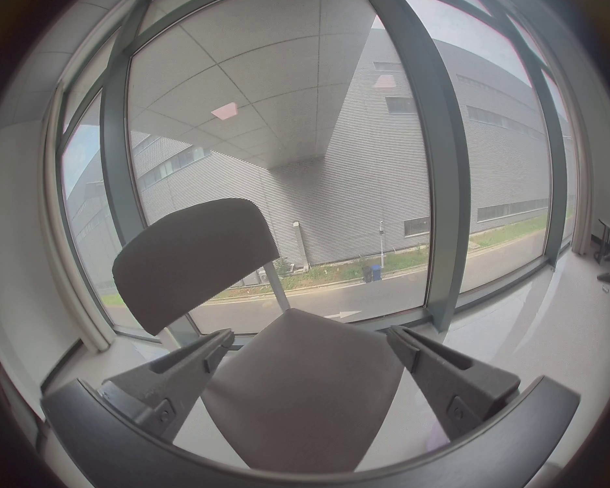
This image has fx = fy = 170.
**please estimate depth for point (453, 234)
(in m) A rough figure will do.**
0.51 m.

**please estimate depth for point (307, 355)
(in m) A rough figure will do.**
0.33 m.

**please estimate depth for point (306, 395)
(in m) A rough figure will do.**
0.24 m.

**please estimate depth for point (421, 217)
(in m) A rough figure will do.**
0.63 m.

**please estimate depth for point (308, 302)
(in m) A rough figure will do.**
0.81 m.

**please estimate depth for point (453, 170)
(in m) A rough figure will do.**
0.44 m.

